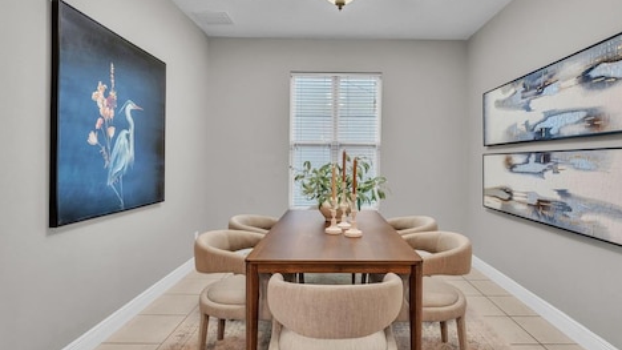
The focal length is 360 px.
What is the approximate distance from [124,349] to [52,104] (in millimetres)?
1562

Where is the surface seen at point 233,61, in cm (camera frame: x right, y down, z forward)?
(-94, -139, 450)

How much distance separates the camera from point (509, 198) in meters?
3.24

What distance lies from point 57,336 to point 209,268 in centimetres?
96

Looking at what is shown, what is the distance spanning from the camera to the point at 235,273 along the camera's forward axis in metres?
2.06

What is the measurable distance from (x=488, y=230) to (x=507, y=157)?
93 cm

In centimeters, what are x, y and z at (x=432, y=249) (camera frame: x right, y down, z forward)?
(83, 50, 243)

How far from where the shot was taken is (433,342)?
2387 mm

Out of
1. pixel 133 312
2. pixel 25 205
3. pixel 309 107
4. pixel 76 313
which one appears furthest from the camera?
pixel 309 107

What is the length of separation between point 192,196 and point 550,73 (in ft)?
11.9

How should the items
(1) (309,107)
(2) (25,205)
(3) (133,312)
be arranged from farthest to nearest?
(1) (309,107) > (3) (133,312) > (2) (25,205)

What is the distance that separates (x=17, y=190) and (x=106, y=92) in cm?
87

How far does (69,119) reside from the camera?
2163 mm

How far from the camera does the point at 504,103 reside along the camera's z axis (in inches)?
131

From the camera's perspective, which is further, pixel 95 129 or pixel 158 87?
pixel 158 87

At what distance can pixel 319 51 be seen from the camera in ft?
14.6

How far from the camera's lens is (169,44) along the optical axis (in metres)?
3.48

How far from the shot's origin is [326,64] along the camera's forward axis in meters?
4.45

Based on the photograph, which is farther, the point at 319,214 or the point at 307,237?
the point at 319,214

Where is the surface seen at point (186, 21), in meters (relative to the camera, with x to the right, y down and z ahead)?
(-1.29, -1.61, 3.86)

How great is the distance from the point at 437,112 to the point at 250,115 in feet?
7.66

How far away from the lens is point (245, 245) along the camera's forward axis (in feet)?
8.37

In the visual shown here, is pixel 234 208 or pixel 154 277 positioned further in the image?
pixel 234 208
